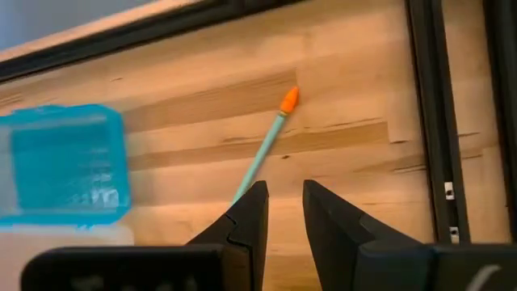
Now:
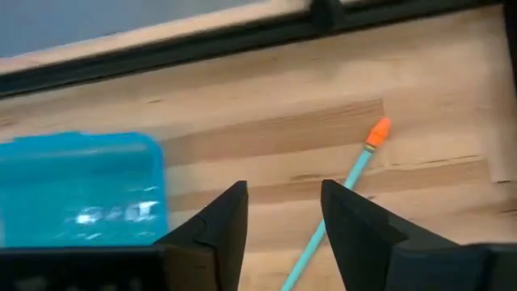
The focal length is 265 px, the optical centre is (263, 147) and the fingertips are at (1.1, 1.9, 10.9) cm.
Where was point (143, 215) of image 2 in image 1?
[108, 175]
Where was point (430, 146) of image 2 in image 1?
[337, 111]
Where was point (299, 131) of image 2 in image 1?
[227, 100]
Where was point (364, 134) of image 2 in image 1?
[279, 101]
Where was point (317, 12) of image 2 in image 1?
out of view
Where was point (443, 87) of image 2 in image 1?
[348, 57]
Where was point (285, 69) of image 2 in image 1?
[216, 47]
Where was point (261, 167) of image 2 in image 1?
[198, 132]
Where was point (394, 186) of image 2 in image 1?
[305, 147]
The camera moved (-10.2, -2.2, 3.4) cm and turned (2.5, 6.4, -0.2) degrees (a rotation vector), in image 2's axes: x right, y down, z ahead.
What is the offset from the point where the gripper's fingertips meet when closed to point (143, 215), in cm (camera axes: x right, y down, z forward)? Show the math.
Match in image 1: (108, 175)
Lens distortion: small
With the camera's turn undone = (108, 175) rotated by (-2.5, -6.4, 0.2) degrees = (64, 189)
Shift in x = 64 - 143 = -79 px
Pixels from centre = 64 - 263 = -199 px
Depth = (focal length · move right - pixels from centre · move ahead) / shift = (265 · (-10.2) - (-199) · 3.4) / (-79) = (-2703 - (-676.6)) / (-79) = -2026.4 / (-79) = 25.7 cm
Right of the camera = (x - centre x) · depth / focal length = (143 - 263) · 25.7 / 265 = -11.6 cm
Down from the camera = (y - centre y) · depth / focal length = (215 - 147) · 25.7 / 265 = 6.6 cm
From the fingertips = (right, down, depth) - fingertips = (-11.6, 6.6, 25.7) - (1.1, 1.9, 10.9) = (-12.7, 4.7, 14.8) cm
Between the fingers? no
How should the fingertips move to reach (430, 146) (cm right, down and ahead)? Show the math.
Match in image 1: (337, 111)
Lens distortion: small
With the camera's turn undone = (337, 111) rotated by (-2.5, -6.4, 0.2) degrees = (306, 124)
Shift in x = 306 - 430 = -124 px
Pixels from centre = 306 - 263 = 43 px
Depth = (focal length · move right - pixels from centre · move ahead) / shift = (265 · (-10.2) - 43 · 3.4) / (-124) = (-2703 - 146.2) / (-124) = -2849.2 / (-124) = 23.0 cm
Right of the camera ≈ 14.7 cm
Down from the camera ≈ 0.0 cm
From the fingertips = (right, down, depth) - fingertips = (14.7, 0.0, 23.0) - (1.1, 1.9, 10.9) = (13.6, -1.9, 12.1) cm
Between the fingers? no
